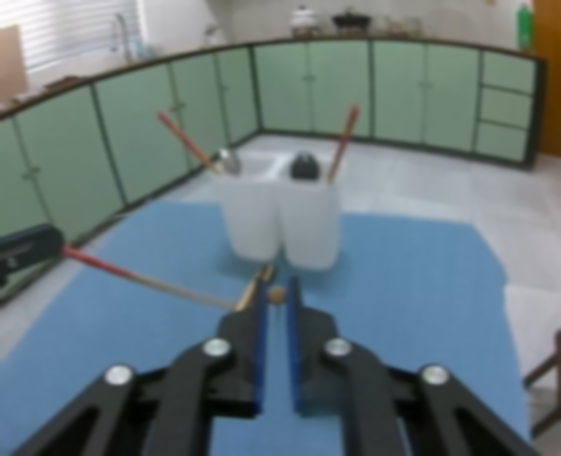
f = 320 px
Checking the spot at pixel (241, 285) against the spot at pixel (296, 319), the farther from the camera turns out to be the spot at pixel (241, 285).
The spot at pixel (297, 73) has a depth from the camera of 2110 millimetres.
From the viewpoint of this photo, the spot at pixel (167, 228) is 507 millimetres away.
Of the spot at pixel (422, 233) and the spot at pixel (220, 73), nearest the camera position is the spot at pixel (422, 233).
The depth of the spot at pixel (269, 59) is 2143 millimetres.
